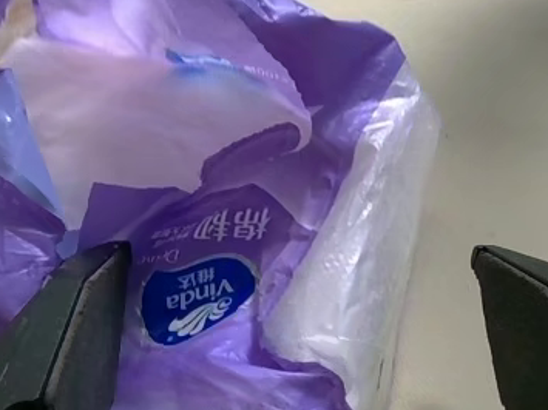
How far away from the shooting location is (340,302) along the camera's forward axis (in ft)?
0.328

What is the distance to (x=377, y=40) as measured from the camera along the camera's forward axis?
0.133m

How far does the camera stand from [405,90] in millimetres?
134

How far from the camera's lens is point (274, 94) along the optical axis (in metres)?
0.116

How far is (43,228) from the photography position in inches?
4.92

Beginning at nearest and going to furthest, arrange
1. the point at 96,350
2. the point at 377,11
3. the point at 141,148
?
1. the point at 96,350
2. the point at 141,148
3. the point at 377,11

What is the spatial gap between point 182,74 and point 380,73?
44 mm

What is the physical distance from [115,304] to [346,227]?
0.042 metres

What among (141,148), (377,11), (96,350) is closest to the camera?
(96,350)

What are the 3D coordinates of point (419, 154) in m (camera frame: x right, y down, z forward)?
(0.031, -0.011, 0.135)

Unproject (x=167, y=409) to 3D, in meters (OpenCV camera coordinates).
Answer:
(-0.017, 0.033, 0.097)

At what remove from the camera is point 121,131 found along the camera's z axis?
0.374ft

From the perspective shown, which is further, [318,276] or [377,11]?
[377,11]

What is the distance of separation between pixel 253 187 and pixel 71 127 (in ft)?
0.121

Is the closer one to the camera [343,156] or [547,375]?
[547,375]

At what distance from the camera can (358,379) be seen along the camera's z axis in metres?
0.093

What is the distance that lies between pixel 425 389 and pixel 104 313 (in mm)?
79

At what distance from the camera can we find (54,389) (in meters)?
0.068

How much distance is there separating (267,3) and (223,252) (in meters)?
0.053

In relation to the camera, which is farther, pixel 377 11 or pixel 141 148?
pixel 377 11

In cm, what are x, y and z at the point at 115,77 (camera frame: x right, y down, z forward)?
(-3.0, -2.4, 11.5)

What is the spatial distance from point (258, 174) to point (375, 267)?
0.028 metres

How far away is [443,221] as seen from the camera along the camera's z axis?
174 millimetres
